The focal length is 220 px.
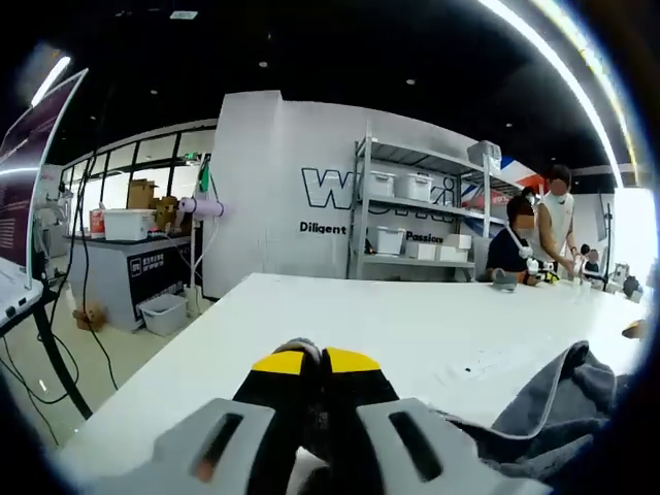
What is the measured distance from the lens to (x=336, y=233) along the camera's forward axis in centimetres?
273.5

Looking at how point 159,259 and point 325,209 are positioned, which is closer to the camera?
point 159,259

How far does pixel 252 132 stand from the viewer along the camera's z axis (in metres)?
2.345

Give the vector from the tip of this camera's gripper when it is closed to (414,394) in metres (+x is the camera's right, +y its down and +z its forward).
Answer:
(0.118, 0.138, 0.095)

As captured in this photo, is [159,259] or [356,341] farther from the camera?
[159,259]

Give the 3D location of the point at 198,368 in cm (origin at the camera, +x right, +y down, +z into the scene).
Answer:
(-17.6, 16.7, 23.3)

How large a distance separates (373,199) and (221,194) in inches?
68.60

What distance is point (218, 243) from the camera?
2.362 m

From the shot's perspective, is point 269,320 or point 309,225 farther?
point 309,225

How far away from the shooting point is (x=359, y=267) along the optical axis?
6.886 ft

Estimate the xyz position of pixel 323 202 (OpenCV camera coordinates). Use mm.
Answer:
(-21, -582, 2687)

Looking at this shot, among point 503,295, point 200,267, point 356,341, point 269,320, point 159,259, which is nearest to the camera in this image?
point 356,341

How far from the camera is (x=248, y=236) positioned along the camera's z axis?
8.008ft

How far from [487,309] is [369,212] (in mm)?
2350

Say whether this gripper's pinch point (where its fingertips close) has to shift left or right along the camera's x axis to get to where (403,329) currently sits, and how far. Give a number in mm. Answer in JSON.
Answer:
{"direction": "right", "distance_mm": 171}

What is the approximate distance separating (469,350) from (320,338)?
0.291 metres

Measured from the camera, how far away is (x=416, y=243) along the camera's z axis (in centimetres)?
232.9

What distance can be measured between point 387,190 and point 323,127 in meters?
1.265

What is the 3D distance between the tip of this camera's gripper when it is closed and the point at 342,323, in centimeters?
34.5

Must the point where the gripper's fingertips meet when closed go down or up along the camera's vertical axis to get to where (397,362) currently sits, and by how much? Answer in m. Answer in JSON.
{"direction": "down", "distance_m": 0.130}

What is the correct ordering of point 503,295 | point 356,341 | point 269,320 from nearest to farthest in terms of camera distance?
point 356,341, point 269,320, point 503,295

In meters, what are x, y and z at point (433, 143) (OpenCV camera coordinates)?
(1.670, -1.618, 2.766)

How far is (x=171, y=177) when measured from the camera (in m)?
2.888

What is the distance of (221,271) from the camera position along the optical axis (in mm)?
2398

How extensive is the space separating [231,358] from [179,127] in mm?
4056

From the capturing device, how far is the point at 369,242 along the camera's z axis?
2505 millimetres

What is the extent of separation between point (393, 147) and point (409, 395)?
2.386 metres
